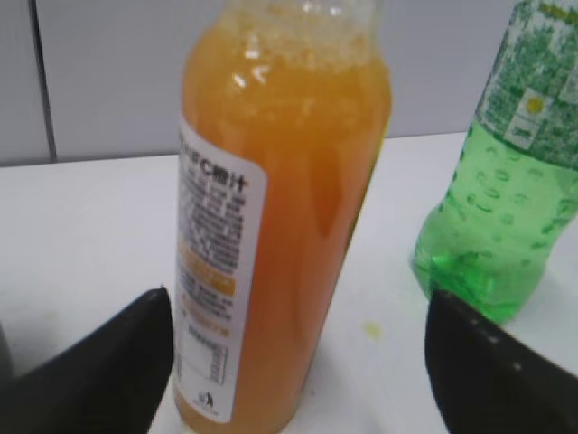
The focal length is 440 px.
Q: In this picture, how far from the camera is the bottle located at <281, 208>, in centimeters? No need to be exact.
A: ~10 cm
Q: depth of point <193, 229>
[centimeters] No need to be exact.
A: ~11 cm
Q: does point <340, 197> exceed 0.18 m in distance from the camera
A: no
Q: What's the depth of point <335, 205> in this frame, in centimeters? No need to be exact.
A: ~11 cm
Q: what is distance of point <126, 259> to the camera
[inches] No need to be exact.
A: ~9 in
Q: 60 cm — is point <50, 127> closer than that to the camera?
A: yes
